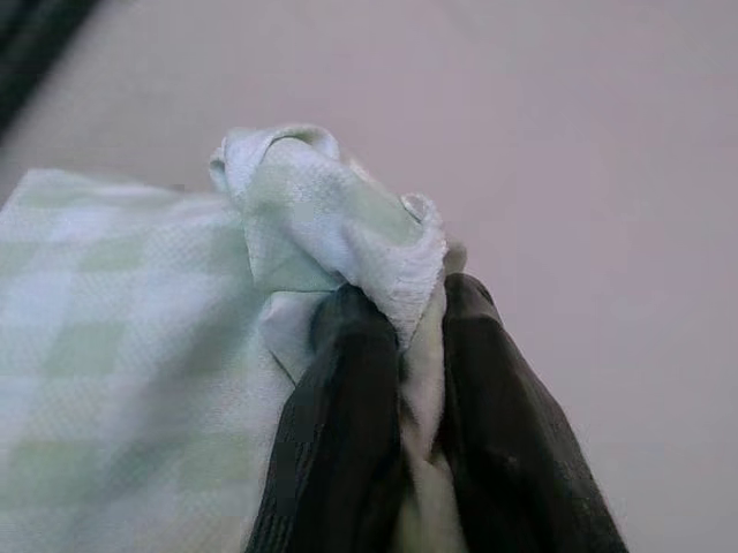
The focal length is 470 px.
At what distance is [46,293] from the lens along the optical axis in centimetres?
9.4

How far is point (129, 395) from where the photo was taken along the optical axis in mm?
83

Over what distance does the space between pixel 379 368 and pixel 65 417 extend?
57 mm

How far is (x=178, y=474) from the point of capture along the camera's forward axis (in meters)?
0.075

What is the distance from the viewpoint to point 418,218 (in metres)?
0.081

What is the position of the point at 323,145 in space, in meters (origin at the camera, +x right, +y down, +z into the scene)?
(-0.010, -0.027, 0.100)

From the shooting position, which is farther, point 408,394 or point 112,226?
point 112,226

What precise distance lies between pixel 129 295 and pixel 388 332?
0.056 metres

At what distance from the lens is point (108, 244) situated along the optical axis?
100mm

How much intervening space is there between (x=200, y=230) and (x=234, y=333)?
2.5 cm

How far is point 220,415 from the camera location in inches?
3.32

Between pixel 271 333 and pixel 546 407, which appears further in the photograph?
pixel 271 333

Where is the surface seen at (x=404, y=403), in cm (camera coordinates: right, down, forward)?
(0.5, 1.9, 6.8)

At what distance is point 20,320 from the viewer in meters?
0.090

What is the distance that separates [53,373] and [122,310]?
0.052ft

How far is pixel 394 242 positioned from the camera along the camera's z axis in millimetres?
76

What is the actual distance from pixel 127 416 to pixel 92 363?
0.55 inches

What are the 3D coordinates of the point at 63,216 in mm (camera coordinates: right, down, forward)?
(-71, -13, 108)

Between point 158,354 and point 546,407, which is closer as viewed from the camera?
point 546,407

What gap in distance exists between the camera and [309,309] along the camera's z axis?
0.299 feet
